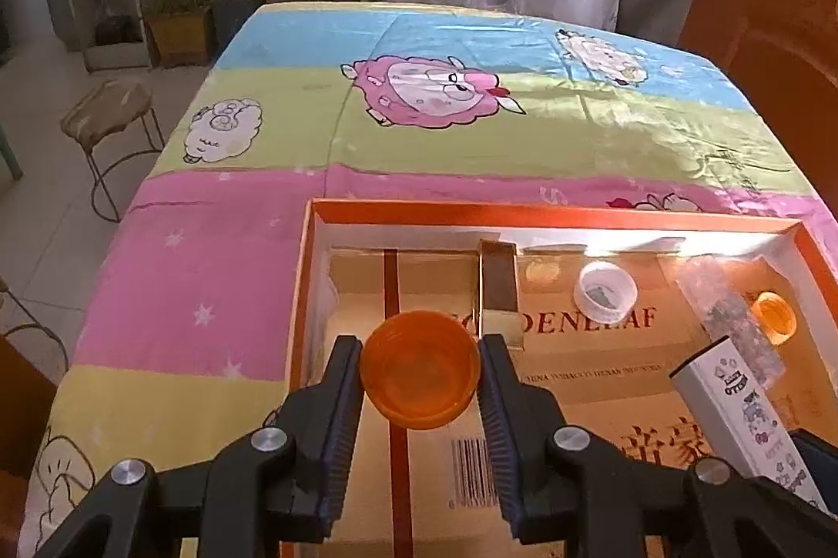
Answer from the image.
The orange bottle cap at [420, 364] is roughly 30 mm across.
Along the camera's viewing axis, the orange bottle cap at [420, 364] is 117 mm out.
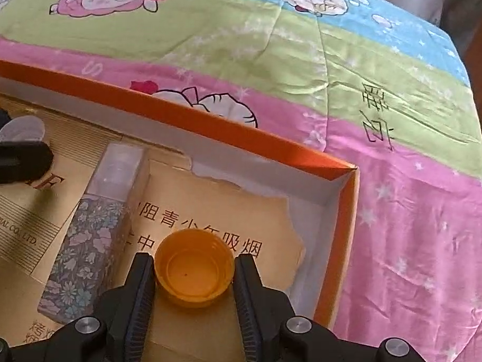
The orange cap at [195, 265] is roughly 28 mm across.
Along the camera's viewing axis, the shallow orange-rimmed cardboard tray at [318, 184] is 133 mm out.
